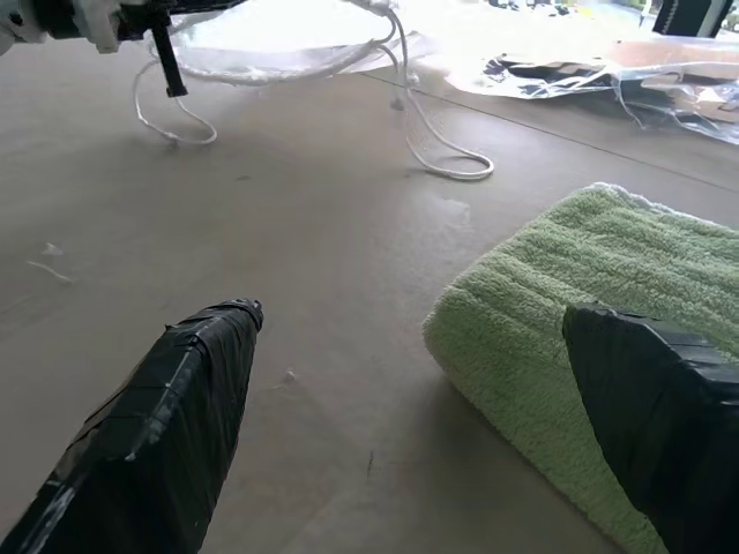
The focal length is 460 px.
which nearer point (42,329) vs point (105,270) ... Point (42,329)
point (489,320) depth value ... 15.3 cm
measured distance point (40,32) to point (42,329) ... 17.6 cm
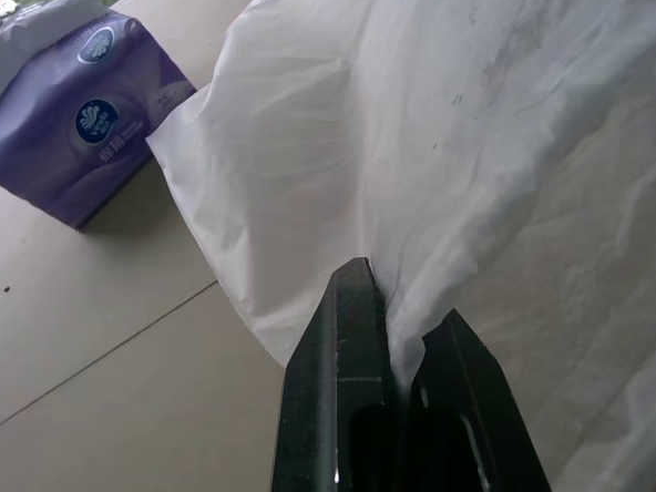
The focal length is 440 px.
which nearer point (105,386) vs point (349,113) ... Point (349,113)
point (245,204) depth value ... 13.4 cm
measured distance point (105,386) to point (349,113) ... 17.3 cm
